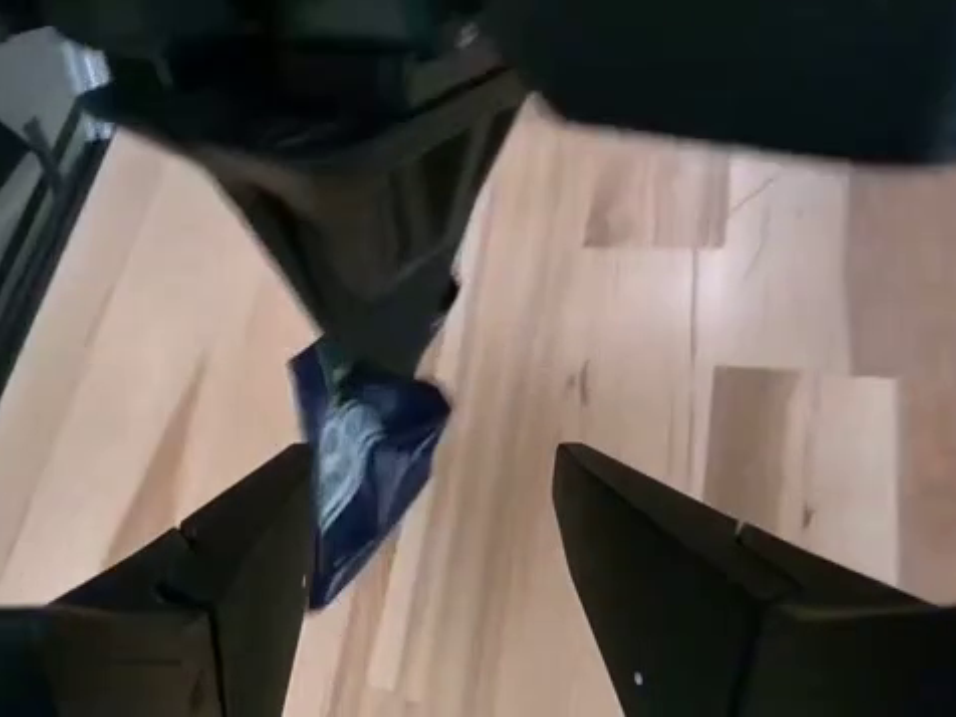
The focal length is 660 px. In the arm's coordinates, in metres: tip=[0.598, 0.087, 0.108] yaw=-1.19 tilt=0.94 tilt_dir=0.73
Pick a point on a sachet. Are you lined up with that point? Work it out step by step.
Sachet: at (370, 460)
Going straight down, the gripper lands at: (570, 569)
Offset right in the image ≈ -0.021 m
Offset up in the image ≈ 0.009 m
Image right, in the arm's axes = (cos(yaw), sin(yaw)) = (cos(-1.19), sin(-1.19)) = (0.372, -0.928)
Image up, in the arm's axes = (-sin(yaw), cos(yaw)) = (0.928, 0.372)
Move = offset right × image right + offset up × image up = -0.021 × (0.372, -0.928) + 0.009 × (0.928, 0.372) = (0.001, 0.023) m
New position = tip + move = (0.598, 0.087) + (0.001, 0.023) = (0.599, 0.110) m
Distance to move = √(0.001² + 0.023²) = 0.023 m
Lined up (within 0.02 m)? 0.023 ≥ 0.02, so no
